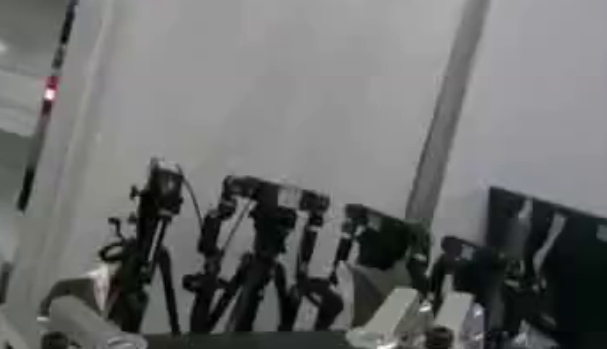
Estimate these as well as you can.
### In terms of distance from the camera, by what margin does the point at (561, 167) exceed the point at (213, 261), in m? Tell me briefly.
The point at (561, 167) is farther by 0.80m.

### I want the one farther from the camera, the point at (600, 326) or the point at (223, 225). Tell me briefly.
The point at (600, 326), it's more distant.

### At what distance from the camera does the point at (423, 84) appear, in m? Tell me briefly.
Maybe 1.86m.

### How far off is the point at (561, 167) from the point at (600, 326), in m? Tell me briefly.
Best guess: 0.63m.

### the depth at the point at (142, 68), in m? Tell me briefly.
Maybe 1.53m.

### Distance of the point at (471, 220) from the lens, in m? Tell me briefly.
Maybe 1.99m.

